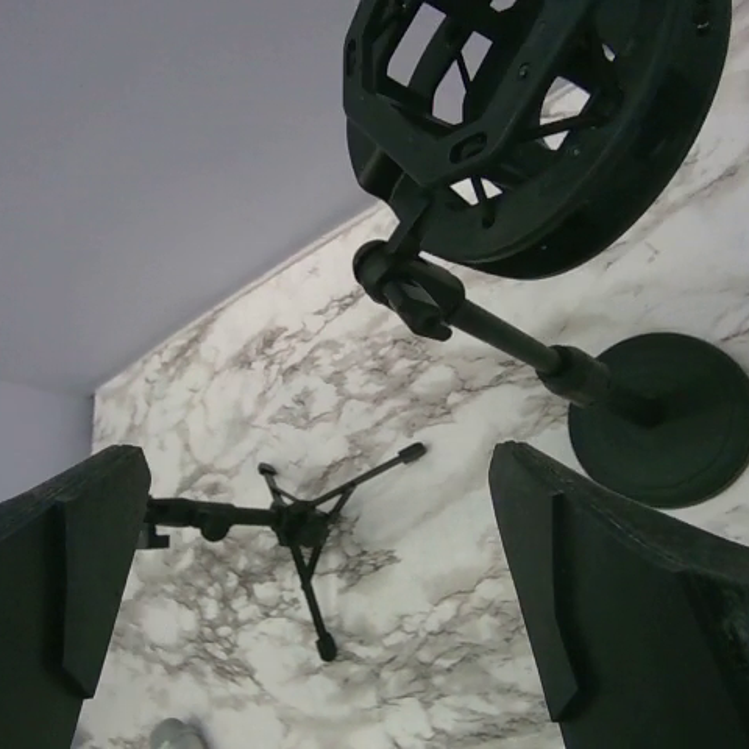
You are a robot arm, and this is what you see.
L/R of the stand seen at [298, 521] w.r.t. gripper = left
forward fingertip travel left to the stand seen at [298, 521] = 15.1cm
